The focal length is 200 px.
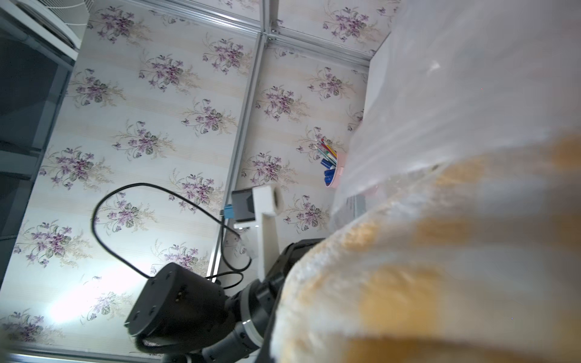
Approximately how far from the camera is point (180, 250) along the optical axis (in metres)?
0.634

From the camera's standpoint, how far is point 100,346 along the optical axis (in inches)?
22.69

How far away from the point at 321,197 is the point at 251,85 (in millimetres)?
424

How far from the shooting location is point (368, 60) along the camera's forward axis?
744 mm

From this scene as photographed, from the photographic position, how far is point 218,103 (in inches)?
27.24

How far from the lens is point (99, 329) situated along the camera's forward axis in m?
0.580

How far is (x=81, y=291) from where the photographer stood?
58.4cm

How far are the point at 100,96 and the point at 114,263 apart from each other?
48.5 centimetres

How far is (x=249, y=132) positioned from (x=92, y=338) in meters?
0.718

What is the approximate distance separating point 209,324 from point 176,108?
0.665 metres

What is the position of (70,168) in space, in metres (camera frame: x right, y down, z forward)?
(-0.666, -0.032, 0.610)

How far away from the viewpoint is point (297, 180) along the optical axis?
70.2cm

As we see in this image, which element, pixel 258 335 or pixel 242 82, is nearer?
pixel 258 335

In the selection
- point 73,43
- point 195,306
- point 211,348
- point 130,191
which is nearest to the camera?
point 195,306

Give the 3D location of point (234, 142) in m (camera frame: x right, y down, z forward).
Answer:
(-0.195, -0.119, 0.686)

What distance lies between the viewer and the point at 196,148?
2.198 ft

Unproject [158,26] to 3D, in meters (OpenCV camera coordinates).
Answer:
(-0.451, -0.484, 0.684)

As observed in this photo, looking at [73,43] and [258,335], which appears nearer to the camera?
[258,335]

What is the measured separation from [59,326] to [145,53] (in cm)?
79.7

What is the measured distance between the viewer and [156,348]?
171 mm

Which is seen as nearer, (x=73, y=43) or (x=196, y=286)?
(x=196, y=286)

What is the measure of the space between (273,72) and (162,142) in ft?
1.420

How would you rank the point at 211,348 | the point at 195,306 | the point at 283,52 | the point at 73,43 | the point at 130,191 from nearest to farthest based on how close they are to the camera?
1. the point at 195,306
2. the point at 211,348
3. the point at 130,191
4. the point at 283,52
5. the point at 73,43
